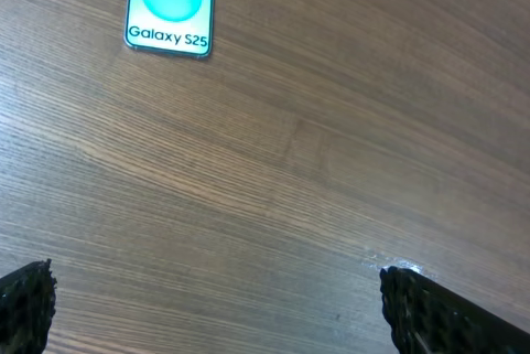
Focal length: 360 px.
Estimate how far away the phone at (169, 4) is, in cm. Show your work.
Actual size ≈ 6.9 cm
Endpoints: (128, 3), (212, 7)
Size in pixels = √((212 - 128)² + (7 - 3)²) = 84 px
Distance from the camera = focal length · actual size / size in pixels = 360 · 6.9 / 84 = 29.6 cm
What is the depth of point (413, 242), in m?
0.346
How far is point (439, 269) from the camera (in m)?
0.352
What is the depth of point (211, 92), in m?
0.303
